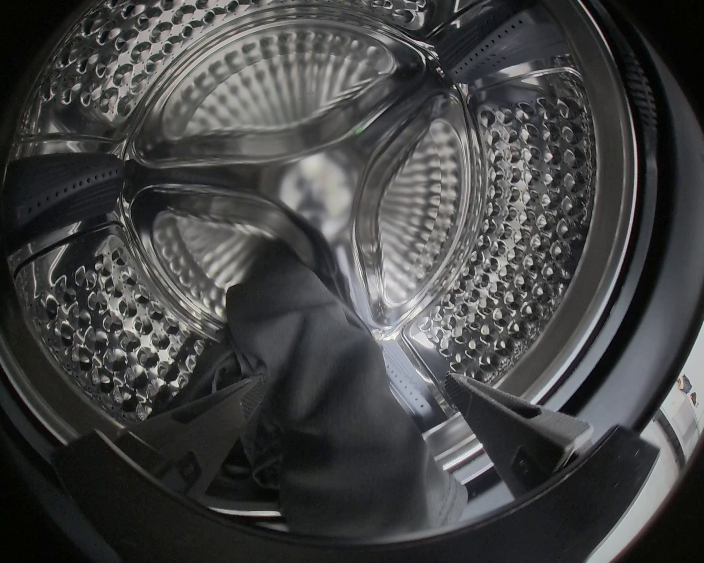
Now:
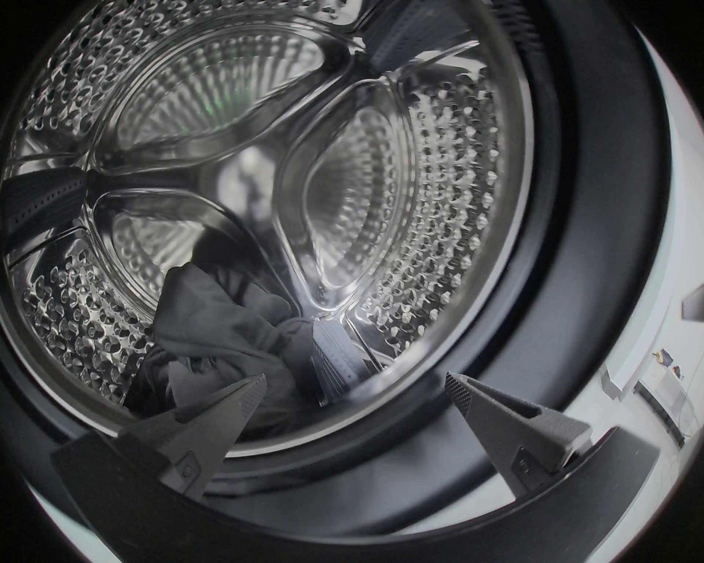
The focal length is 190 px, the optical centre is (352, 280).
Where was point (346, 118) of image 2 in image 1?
[422, 130]
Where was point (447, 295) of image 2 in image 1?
[516, 323]
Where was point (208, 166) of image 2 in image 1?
[271, 168]
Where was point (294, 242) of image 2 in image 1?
[364, 256]
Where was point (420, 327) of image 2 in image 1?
[488, 354]
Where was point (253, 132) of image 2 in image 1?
[324, 135]
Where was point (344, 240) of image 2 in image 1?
[407, 257]
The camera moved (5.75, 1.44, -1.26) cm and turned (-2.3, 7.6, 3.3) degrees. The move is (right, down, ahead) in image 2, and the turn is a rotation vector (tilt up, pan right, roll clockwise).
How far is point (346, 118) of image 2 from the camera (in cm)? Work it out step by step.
Match in image 1: (422, 130)
Lens distortion: too large to triangulate
Estimated depth ≈ 20.4 cm
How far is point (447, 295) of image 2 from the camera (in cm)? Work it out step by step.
Match in image 1: (516, 323)
Lens distortion: too large to triangulate
Estimated depth ≈ 21.9 cm
